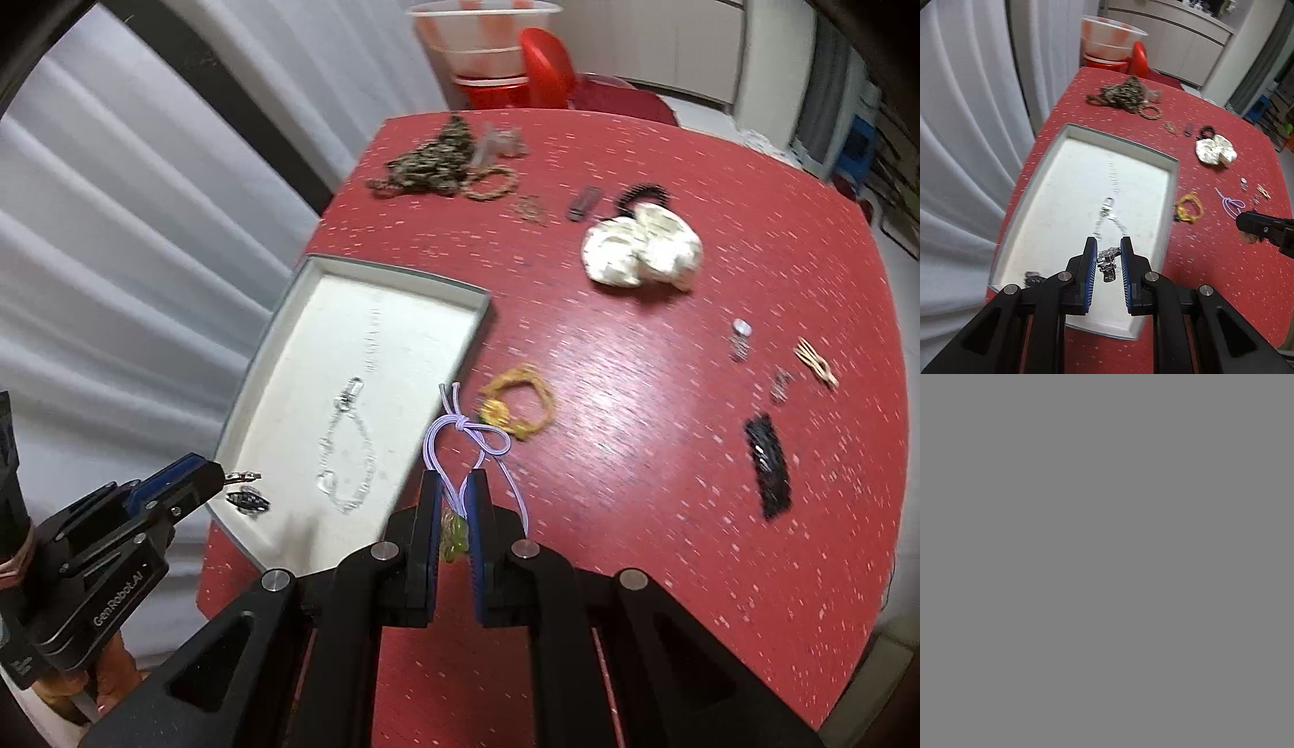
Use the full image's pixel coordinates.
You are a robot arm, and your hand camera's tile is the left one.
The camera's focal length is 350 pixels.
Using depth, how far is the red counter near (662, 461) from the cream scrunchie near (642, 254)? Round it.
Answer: The distance is about 15 cm.
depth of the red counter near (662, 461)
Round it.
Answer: The depth is 22 cm.
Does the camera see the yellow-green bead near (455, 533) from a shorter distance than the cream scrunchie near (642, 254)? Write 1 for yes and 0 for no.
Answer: 1
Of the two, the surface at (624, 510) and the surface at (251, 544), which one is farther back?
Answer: The surface at (251, 544).
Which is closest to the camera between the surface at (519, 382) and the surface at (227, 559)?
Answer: Looks like the surface at (519, 382).
